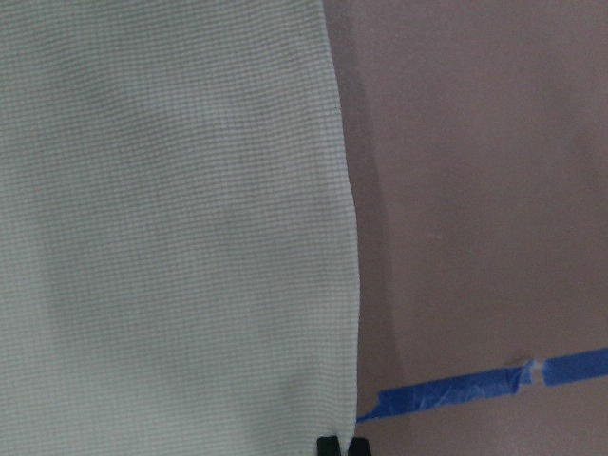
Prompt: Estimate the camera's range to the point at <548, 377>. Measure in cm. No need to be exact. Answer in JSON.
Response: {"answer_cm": 16}

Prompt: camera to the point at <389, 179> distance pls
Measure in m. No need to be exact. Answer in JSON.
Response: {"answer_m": 0.16}

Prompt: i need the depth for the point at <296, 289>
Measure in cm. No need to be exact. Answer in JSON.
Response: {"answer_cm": 16}

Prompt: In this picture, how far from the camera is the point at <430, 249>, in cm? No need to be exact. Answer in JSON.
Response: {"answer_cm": 16}

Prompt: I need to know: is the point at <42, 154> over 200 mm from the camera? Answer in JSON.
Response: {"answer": false}

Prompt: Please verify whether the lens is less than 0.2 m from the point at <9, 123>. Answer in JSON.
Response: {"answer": true}

